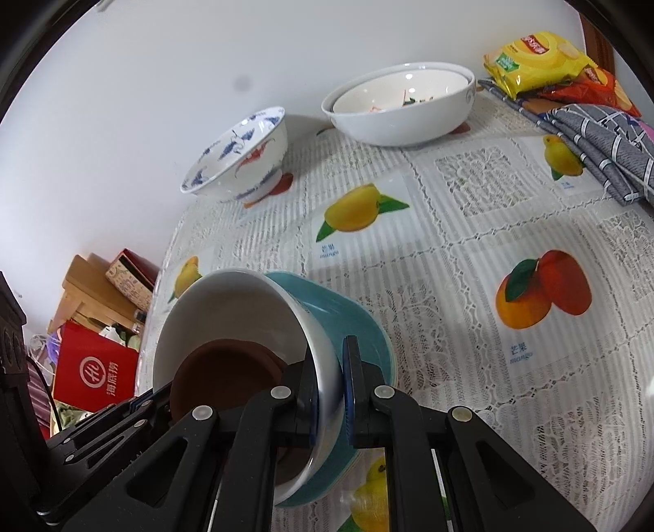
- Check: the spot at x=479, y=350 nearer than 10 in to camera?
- Yes.
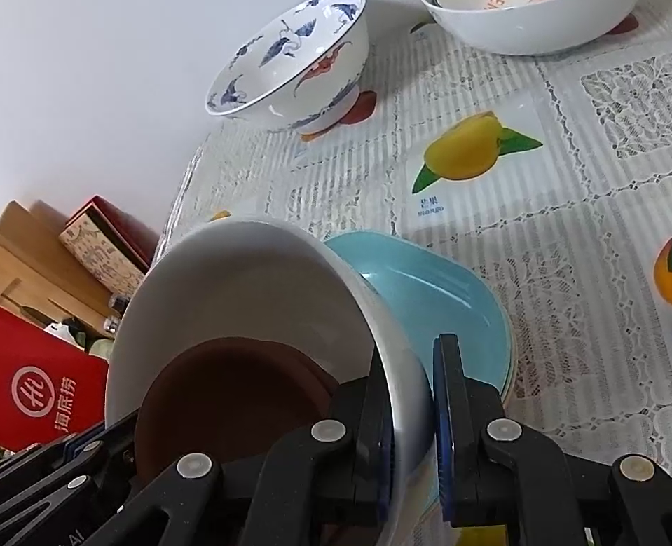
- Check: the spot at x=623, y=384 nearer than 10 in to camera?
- Yes.
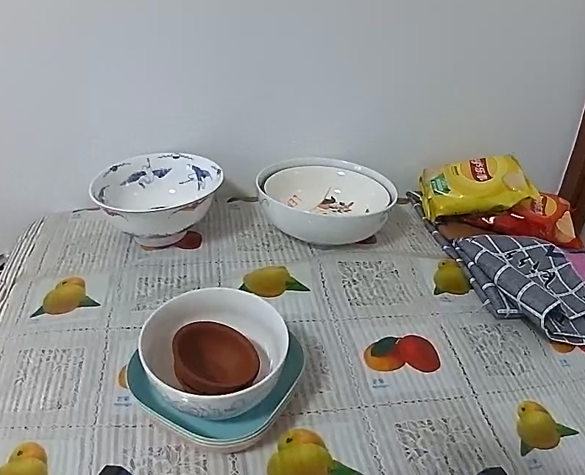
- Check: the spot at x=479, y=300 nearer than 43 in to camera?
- Yes.
